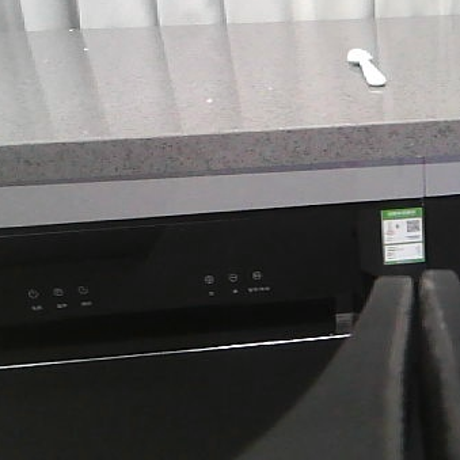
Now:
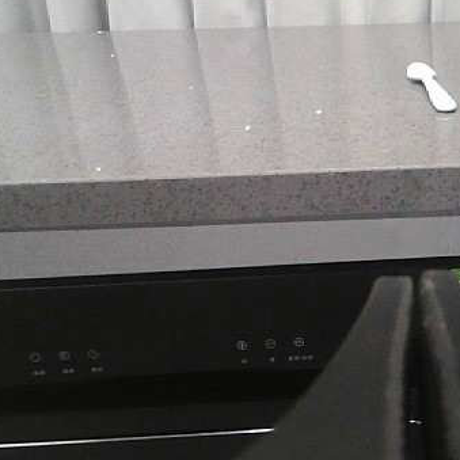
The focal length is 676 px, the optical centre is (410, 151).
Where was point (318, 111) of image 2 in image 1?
[269, 88]
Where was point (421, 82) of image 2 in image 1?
[358, 64]
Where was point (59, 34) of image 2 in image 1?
[34, 32]
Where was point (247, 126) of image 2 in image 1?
[209, 100]
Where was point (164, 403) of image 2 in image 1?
[144, 332]
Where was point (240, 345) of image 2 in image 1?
[208, 279]
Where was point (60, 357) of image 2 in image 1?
[54, 293]
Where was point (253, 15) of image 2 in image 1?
[212, 13]
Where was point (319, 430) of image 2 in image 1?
on the gripper
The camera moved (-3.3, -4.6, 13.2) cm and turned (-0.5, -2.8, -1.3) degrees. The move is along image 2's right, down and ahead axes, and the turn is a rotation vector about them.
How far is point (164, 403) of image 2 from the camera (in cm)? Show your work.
Match in image 1: (144, 332)
Lens distortion: small
Without the rotation = (144, 332) rotated by (0.5, 2.8, 1.3) degrees = (178, 317)
Parallax in y = 317 − 403 = -86 px
Pixels from centre = 317 − 151 = 166 px
Depth = (focal length × move down − pixels from centre × move ahead) ÷ parallax = (676 × (-4.6) − 166 × 13.2) ÷ (-86) = (-3109.6 − 2191.2) ÷ (-86) = -5300.8 ÷ (-86) = 61.6 cm
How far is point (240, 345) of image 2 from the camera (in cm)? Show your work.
Match in image 1: (208, 279)
Lens distortion: small
Without the rotation = (208, 279) rotated by (0.5, 2.8, 1.3) degrees = (241, 267)
Parallax in y = 267 − 345 = -78 px
Pixels from centre = 267 − 151 = 116 px
Depth = (focal length × move down − pixels from centre × move ahead) ÷ parallax = (676 × (-4.6) − 116 × 13.2) ÷ (-78) = (-3109.6 − 1531.2) ÷ (-78) = -4640.8 ÷ (-78) = 59.5 cm
